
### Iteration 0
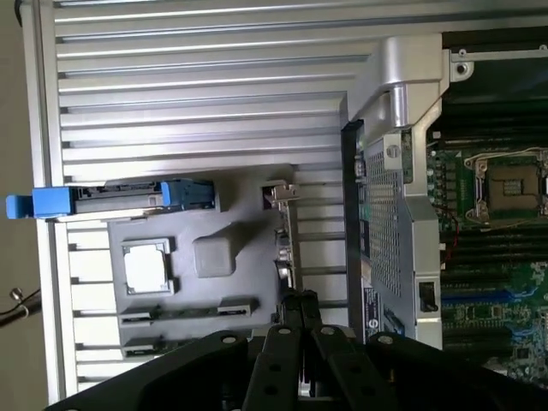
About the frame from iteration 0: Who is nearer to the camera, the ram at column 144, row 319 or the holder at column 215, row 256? holder

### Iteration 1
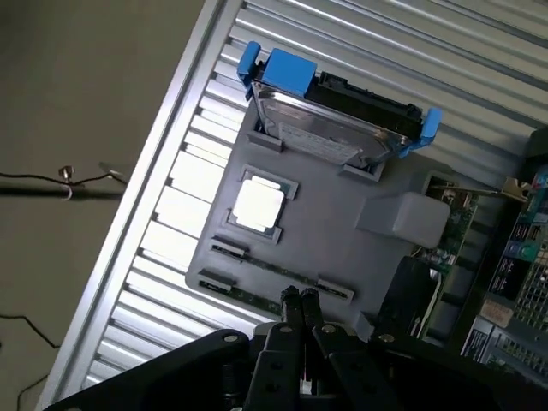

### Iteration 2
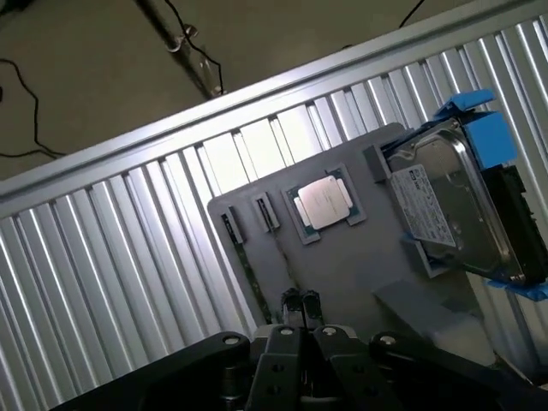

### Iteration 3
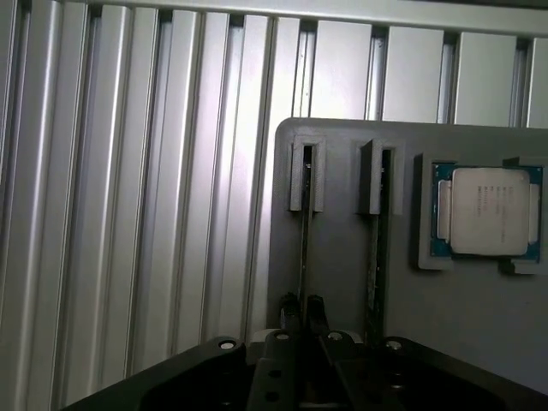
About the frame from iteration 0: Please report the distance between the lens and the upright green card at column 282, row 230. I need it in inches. 13.1
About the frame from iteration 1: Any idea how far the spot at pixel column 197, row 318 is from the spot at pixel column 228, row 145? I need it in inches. 7.2
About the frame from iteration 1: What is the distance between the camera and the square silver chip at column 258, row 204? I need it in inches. 12.8
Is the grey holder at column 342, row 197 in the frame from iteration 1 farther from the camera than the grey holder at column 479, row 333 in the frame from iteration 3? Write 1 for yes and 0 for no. 1
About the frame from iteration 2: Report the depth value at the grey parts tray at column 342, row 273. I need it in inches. 12.7
